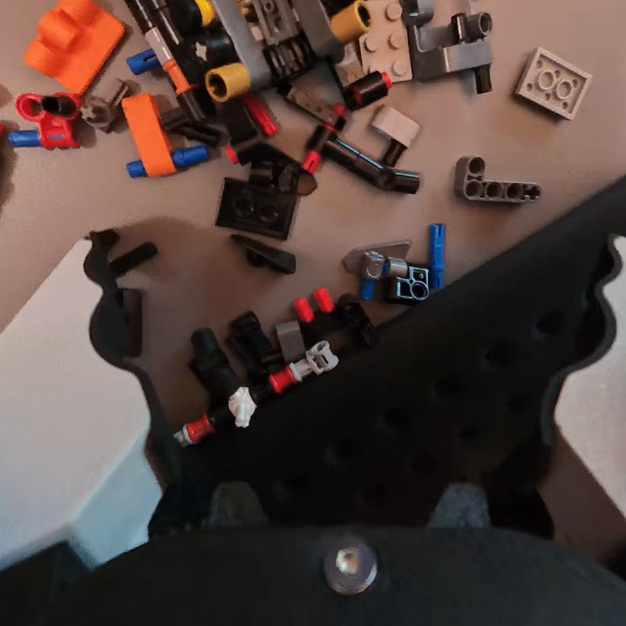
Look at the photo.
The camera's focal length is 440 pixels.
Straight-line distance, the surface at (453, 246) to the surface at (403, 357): 4.6cm.
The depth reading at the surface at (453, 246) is 15.9cm.
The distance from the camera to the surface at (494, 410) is 16.4cm.
